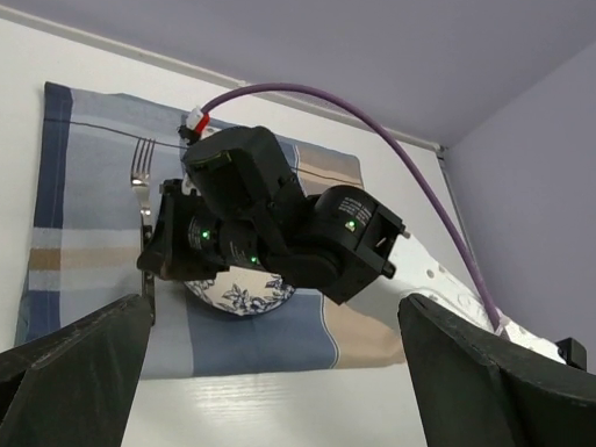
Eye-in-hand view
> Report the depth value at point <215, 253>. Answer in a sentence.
I'd estimate 40.1 cm.
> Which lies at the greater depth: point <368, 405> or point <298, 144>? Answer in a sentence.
My answer is point <298, 144>.
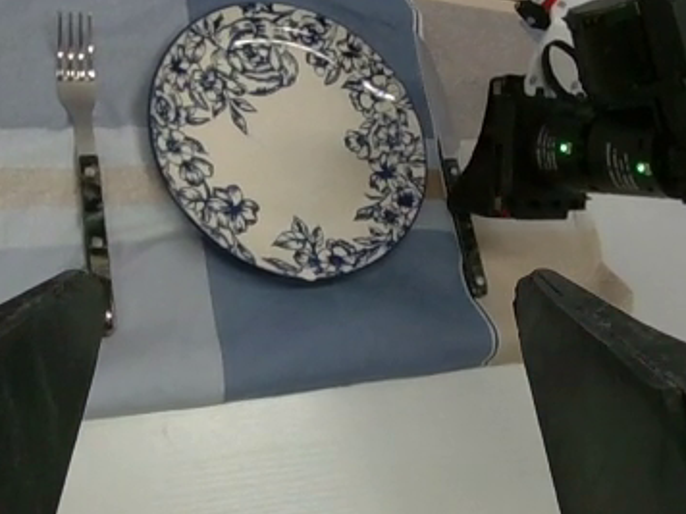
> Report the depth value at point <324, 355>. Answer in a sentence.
I'd estimate 51.3 cm.
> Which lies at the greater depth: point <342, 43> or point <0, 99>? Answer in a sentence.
My answer is point <342, 43>.
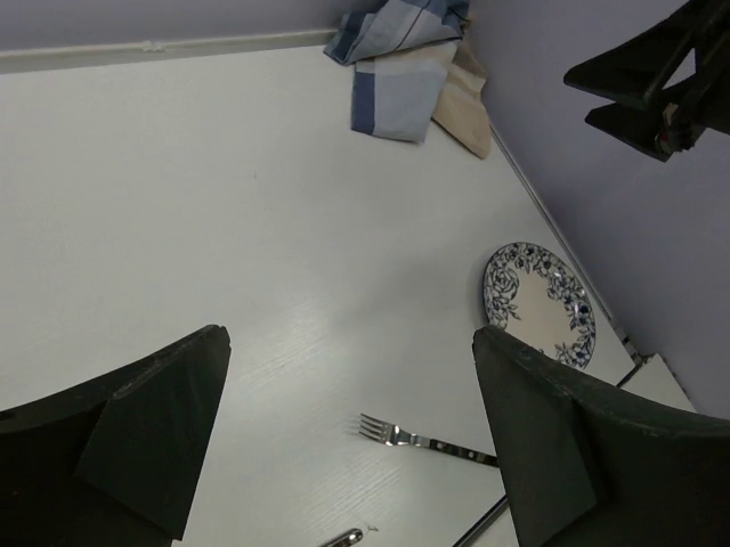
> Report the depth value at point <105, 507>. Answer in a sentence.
I'd estimate 8.0 cm.
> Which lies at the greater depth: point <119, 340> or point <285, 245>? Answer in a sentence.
My answer is point <285, 245>.
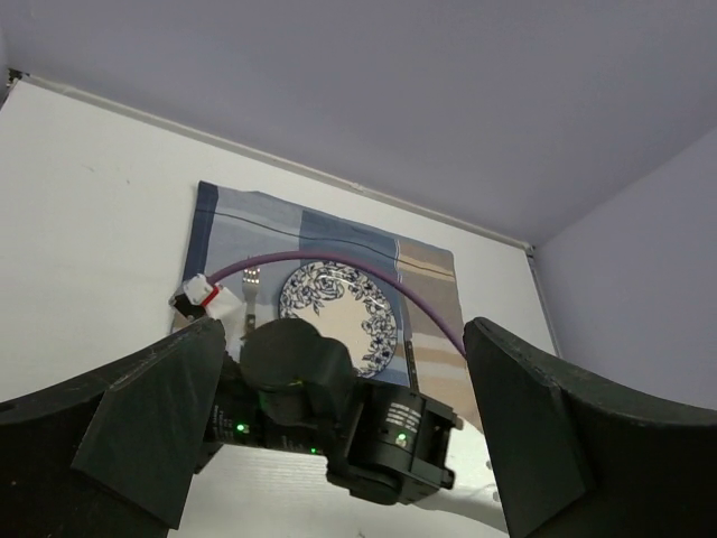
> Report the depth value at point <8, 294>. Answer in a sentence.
I'd estimate 51.8 cm.
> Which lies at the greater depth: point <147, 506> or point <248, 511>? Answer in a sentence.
My answer is point <248, 511>.
